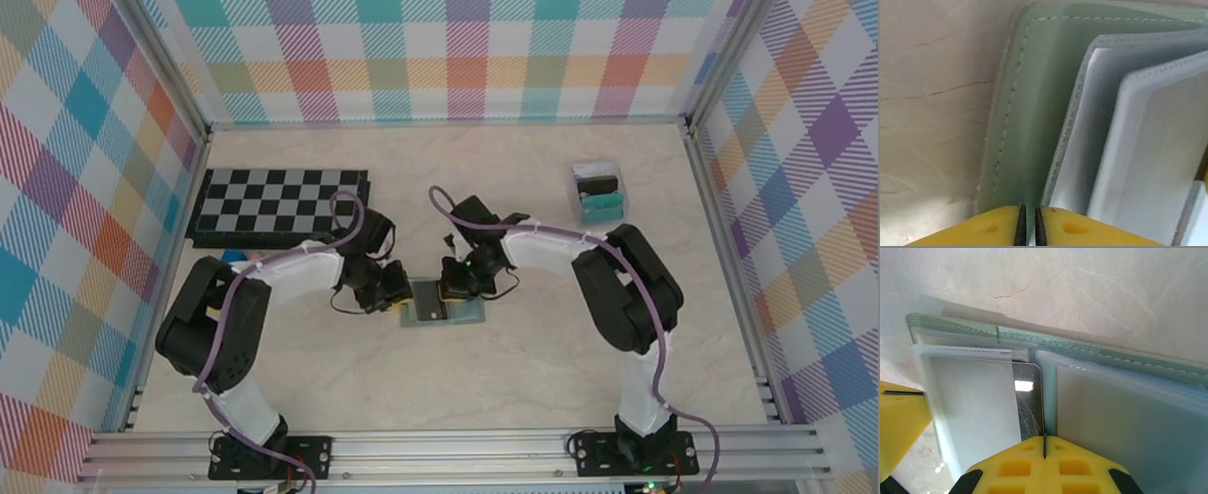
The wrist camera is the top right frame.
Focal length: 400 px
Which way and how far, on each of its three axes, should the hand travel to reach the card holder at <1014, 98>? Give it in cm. 0.4cm to the left, then 2.7cm up, then 1.3cm forward.
